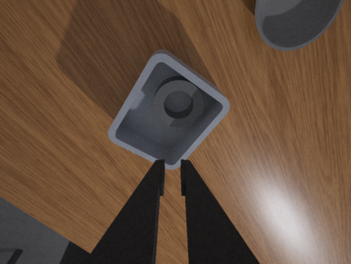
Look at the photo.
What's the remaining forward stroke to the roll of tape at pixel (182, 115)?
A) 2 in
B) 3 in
B
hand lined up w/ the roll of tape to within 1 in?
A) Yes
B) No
A
